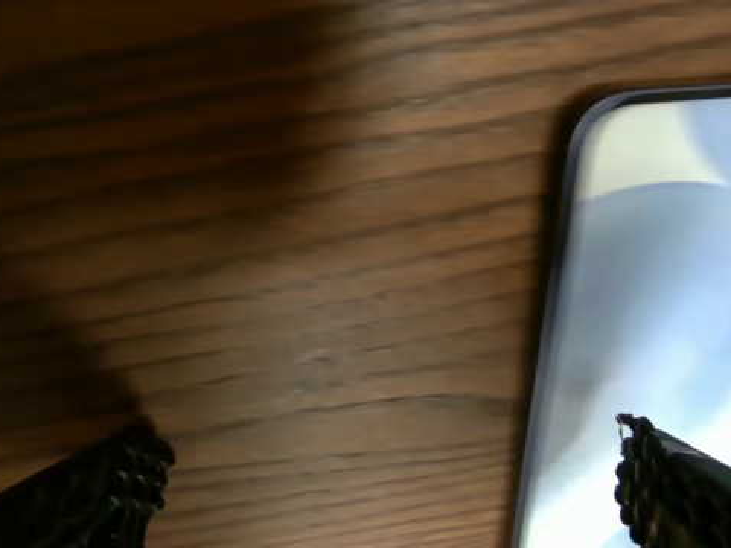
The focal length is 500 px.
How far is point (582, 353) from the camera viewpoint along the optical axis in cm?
10.5

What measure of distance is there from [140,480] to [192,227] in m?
0.05

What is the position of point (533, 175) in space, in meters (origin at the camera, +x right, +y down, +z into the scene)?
(0.031, -0.018, 0.088)

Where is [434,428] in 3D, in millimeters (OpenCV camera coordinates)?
(16, 35, 113)

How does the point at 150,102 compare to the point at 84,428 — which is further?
the point at 84,428

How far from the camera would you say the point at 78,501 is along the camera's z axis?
0.08m

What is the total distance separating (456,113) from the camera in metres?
0.08

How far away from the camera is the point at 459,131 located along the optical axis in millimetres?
83

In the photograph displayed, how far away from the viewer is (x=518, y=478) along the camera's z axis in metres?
0.13

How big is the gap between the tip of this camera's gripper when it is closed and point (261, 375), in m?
0.03

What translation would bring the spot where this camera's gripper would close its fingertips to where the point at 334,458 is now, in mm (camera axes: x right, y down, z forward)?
(-11, 8, 16)

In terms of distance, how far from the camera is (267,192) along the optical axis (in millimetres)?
82

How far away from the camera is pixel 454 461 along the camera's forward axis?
11.9 centimetres

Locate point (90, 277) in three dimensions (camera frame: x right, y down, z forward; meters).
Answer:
(-0.045, 0.001, 0.083)

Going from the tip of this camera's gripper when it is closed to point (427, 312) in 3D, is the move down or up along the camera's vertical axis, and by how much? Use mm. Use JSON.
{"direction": "up", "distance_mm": 26}

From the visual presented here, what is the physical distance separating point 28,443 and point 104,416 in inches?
0.58

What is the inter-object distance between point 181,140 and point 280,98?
0.02 m

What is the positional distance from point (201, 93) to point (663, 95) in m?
0.08

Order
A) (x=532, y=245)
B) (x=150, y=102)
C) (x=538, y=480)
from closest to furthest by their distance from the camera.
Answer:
(x=150, y=102), (x=532, y=245), (x=538, y=480)

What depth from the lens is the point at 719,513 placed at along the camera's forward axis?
66mm

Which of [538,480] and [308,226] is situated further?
[538,480]

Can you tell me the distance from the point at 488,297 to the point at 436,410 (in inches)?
1.17

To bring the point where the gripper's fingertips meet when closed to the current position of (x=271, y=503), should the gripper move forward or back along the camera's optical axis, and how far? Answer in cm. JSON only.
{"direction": "forward", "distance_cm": 1.9}

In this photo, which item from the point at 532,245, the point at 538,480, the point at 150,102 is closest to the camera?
the point at 150,102

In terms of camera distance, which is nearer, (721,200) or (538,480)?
(721,200)

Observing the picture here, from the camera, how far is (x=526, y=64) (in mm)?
80
